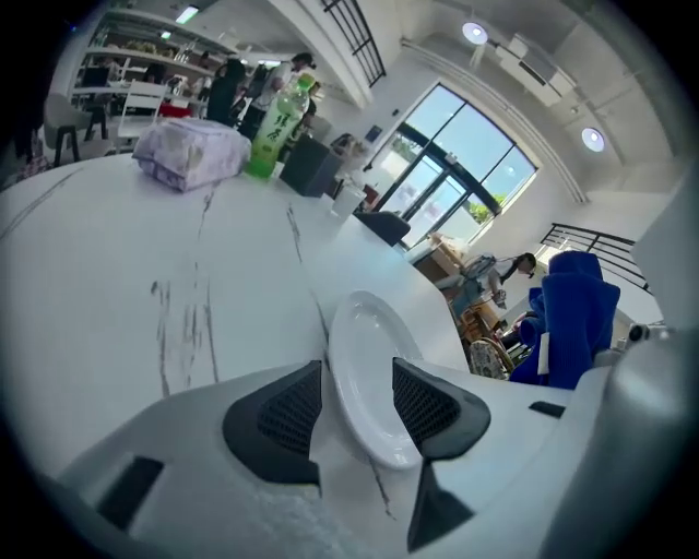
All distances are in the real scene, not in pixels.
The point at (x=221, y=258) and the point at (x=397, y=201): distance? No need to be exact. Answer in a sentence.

As the crow flies, the point at (x=221, y=258) to the point at (x=397, y=201) is 4.63 m.

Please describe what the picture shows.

A gripper with dark fingers is positioned around a white plate on a table, in a bright room with large windows and people in the background.

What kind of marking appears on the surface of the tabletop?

Dark, marble-like veins

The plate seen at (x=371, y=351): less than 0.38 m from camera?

Yes.

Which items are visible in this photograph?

A white oval plate, a green-labelled bottle, a pale purple packet, a dark box, a clear cup, a table, chairs and several people are visible.

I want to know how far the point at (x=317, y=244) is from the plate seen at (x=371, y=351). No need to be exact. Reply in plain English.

Straight-line distance, the point at (x=317, y=244) to the plate seen at (x=371, y=351): 0.17 m.

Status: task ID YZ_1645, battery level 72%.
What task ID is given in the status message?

The task ID is YZ_1645.

